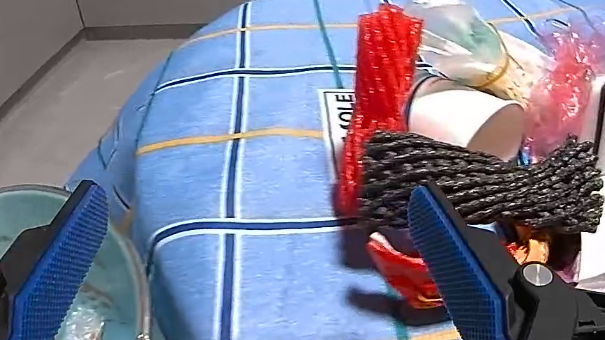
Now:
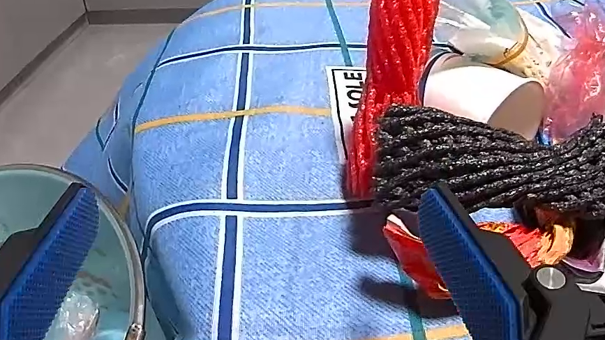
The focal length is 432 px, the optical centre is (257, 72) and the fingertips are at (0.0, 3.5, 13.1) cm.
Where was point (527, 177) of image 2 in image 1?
[502, 196]
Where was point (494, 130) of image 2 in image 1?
[471, 153]
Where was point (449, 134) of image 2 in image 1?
[428, 158]
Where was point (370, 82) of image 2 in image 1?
[358, 108]
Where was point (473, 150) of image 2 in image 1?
[450, 173]
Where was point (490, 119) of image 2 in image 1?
[469, 141]
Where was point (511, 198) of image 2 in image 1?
[487, 216]
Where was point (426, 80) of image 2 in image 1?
[411, 104]
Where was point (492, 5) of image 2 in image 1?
[473, 31]
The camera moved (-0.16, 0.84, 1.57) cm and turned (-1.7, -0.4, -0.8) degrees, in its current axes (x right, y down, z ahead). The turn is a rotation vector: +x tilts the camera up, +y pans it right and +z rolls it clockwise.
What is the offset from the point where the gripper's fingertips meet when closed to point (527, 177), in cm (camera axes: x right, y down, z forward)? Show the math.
Same point in image 1: (502, 196)
Lens distortion: too large to triangulate
Depth ≈ 14.1 cm
Right of the camera ≈ 10.6 cm
Down from the camera ≈ 4.1 cm
Offset = (right, down, depth) − fingertips = (10.6, 4.1, 14.1) − (0.0, 3.5, 13.1) = (10.6, 0.6, 1.0) cm
Would the fingertips close on that exact spot? no
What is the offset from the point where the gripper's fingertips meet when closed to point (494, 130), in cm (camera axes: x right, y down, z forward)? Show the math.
Same point in image 1: (471, 153)
Lens distortion: too large to triangulate
Depth ≈ 15.6 cm
Right of the camera ≈ 9.7 cm
Down from the camera ≈ 2.4 cm
Offset = (right, down, depth) − fingertips = (9.7, 2.4, 15.6) − (0.0, 3.5, 13.1) = (9.7, -1.1, 2.5) cm
Would the fingertips close on that exact spot? no
